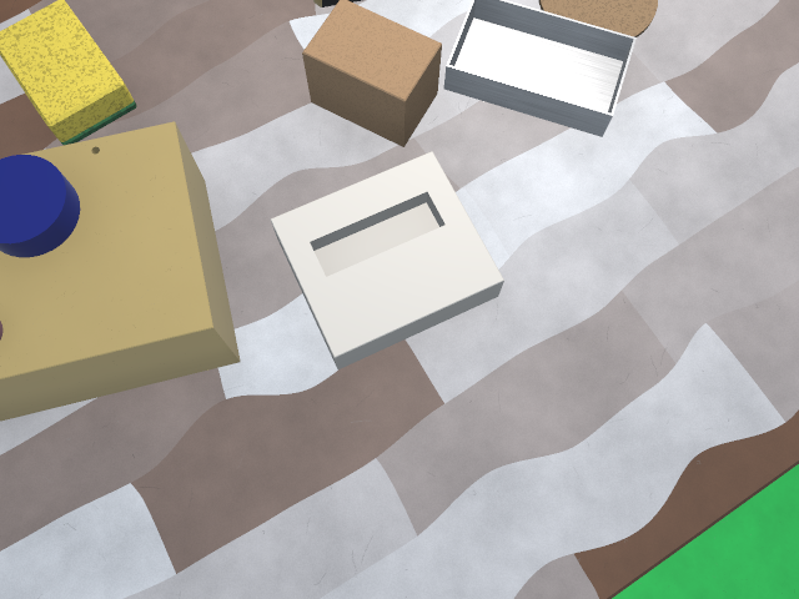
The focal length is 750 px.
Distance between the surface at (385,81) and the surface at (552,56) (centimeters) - 14.7 cm
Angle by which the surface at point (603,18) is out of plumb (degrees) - 90 degrees
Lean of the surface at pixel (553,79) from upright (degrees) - 90 degrees
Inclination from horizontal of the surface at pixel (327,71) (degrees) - 89 degrees
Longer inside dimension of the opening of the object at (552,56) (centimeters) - 11.5 cm
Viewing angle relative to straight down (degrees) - 19 degrees
